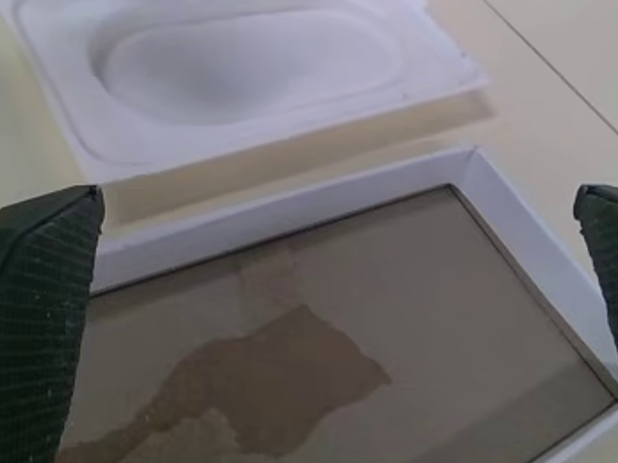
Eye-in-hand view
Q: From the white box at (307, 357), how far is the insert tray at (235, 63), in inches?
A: 4.5 in
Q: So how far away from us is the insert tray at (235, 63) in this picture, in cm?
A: 25.4 cm
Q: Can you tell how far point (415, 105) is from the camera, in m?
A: 0.279 m
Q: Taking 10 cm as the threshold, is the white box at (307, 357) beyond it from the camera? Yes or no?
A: Yes
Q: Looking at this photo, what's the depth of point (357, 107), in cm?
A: 26.1 cm
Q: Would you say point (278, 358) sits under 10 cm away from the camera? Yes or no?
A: No
